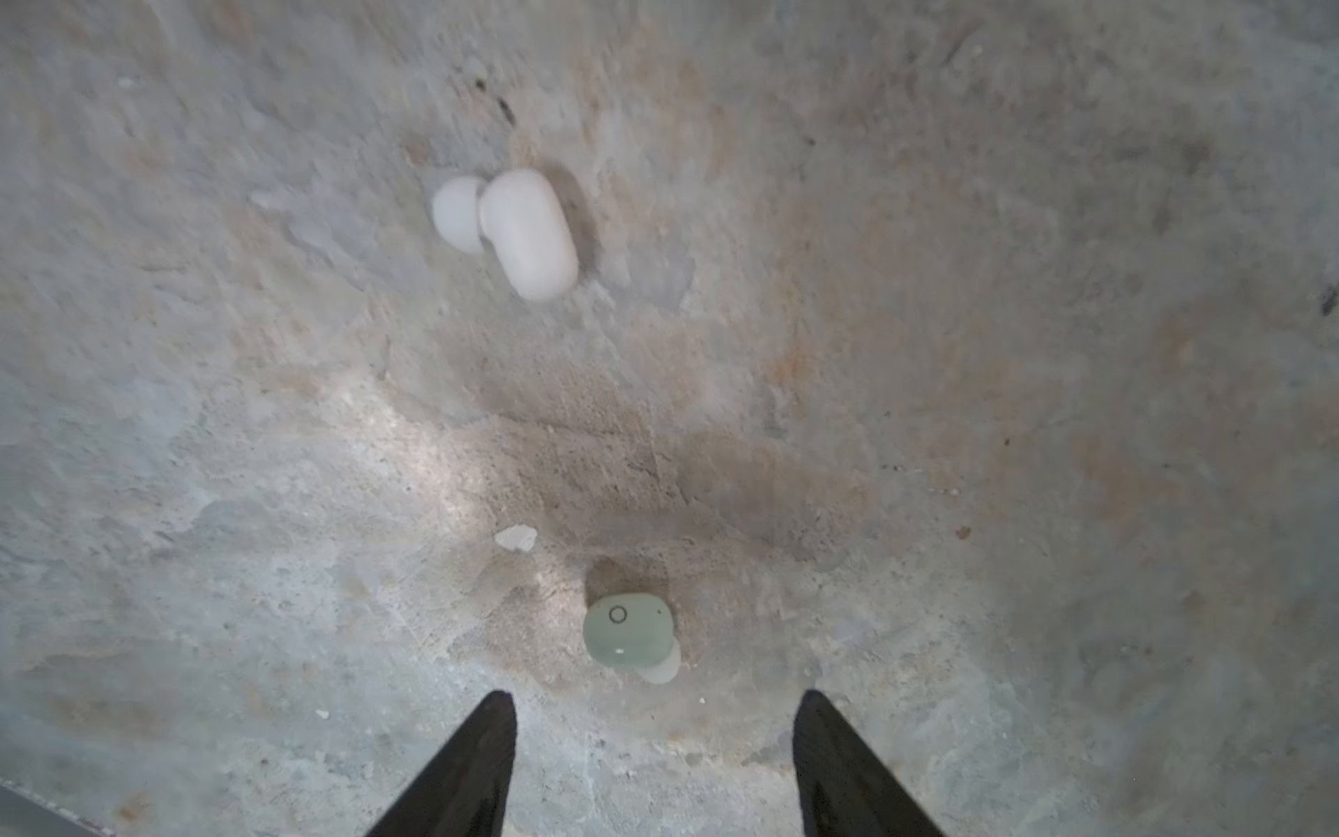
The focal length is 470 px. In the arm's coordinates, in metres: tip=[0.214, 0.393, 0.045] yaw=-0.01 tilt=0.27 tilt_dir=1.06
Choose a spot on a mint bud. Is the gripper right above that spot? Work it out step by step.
Mint bud: pixel (628, 632)
Where the gripper would land: (639, 638)
Error right in the picture ≈ -0.003 m
Error up in the picture ≈ 0.001 m
Picture right, in the arm's axes = (cos(yaw), sin(yaw)) = (cos(-0.01), sin(-0.01)) = (1.000, -0.010)
Picture up, in the arm's axes = (-sin(yaw), cos(yaw)) = (0.010, 1.000)
Move = error right · picture right + error up · picture up = -0.003 · (1.000, -0.010) + 0.001 · (0.010, 1.000) = (-0.003, 0.001) m
Goal = tip + move = (0.214, 0.393) + (-0.003, 0.001) = (0.211, 0.394) m
Distance to move = √((-0.003)² + 0.001²) = 0.003 m
Lined up (within 0.02 m)? 0.003 < 0.02, so yes
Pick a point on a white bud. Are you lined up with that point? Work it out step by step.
White bud: pixel (524, 231)
Where the gripper would land: (639, 638)
Error right in the picture ≈ -0.022 m
Error up in the picture ≈ 0.087 m
Picture right, in the arm's axes = (cos(yaw), sin(yaw)) = (cos(-0.01), sin(-0.01)) = (1.000, -0.010)
Picture up, in the arm's axes = (-sin(yaw), cos(yaw)) = (0.010, 1.000)
Move = error right · picture right + error up · picture up = -0.022 · (1.000, -0.010) + 0.087 · (0.010, 1.000) = (-0.021, 0.087) m
Goal = tip + move = (0.214, 0.393) + (-0.021, 0.087) = (0.193, 0.480) m
Distance to move = √((-0.021)² + 0.087²) = 0.089 m
Lined up (within 0.02 m)? 0.089 ≥ 0.02, so no
